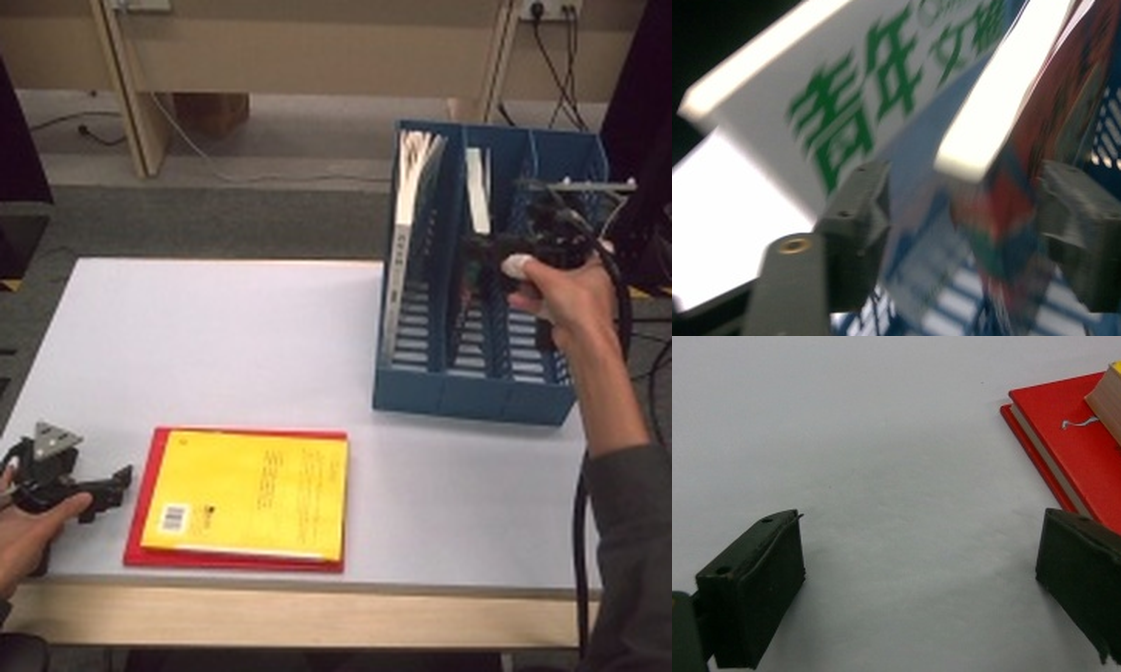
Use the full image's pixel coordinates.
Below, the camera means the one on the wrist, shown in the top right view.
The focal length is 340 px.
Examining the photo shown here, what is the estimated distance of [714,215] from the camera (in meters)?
0.493

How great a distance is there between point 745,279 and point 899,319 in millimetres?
201

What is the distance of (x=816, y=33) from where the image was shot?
0.134 m

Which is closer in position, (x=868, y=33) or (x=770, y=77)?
(x=770, y=77)

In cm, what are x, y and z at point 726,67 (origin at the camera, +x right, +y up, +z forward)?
(-6.0, 3.6, 12.7)

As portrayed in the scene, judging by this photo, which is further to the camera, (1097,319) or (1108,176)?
(1108,176)

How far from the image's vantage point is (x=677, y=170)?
59.0 centimetres

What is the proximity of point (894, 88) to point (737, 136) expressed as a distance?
0.080m

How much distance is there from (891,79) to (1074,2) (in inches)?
3.50

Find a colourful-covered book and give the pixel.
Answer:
(1039, 122)

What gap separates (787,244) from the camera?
0.233ft

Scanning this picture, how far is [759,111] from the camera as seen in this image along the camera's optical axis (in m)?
0.128

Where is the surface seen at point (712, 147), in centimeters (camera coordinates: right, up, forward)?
(-30.7, 3.6, 60.0)

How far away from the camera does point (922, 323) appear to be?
0.305 meters

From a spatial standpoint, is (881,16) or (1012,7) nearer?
(881,16)

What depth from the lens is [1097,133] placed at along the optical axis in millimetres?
262

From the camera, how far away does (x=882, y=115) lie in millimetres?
175

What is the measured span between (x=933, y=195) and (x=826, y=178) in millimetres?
97
